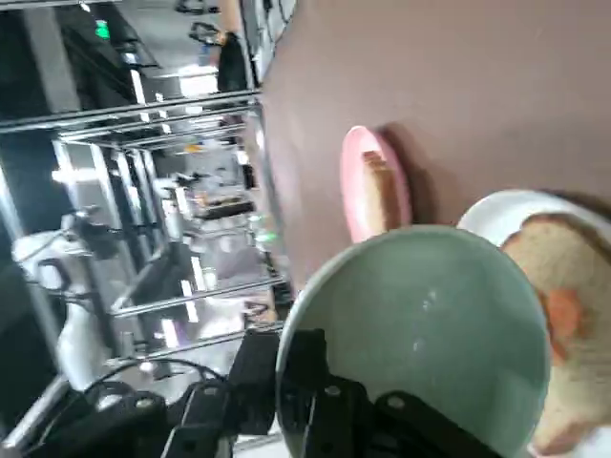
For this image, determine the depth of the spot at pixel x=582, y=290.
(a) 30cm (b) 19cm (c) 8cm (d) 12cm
b
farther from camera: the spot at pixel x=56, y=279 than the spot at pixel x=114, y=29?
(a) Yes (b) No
b
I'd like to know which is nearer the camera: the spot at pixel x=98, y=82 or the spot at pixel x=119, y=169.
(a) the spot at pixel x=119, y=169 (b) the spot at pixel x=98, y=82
a
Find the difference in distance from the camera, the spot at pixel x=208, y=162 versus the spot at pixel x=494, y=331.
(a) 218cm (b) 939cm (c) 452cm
c
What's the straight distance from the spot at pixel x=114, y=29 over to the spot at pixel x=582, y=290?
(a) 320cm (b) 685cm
b
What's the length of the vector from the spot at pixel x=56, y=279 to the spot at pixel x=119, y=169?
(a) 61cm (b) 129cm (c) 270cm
c
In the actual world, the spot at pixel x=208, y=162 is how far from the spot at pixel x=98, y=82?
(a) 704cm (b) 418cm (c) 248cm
c
